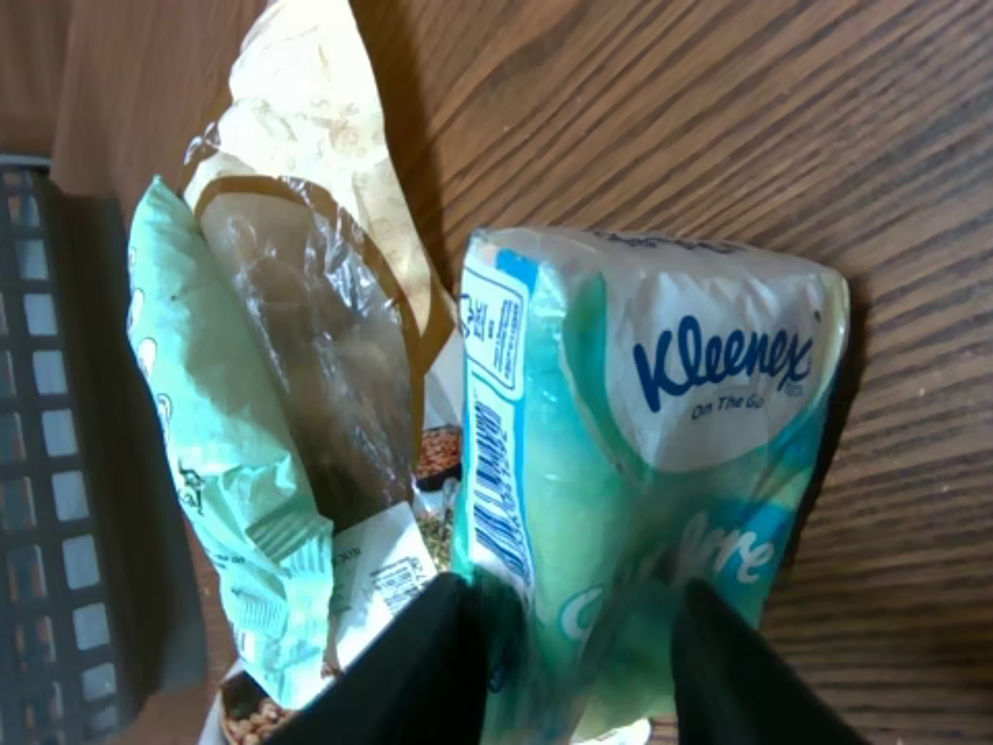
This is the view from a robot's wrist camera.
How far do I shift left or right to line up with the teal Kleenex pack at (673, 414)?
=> Right: 1.3 centimetres.
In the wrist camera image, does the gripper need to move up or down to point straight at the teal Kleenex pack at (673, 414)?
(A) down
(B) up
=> B
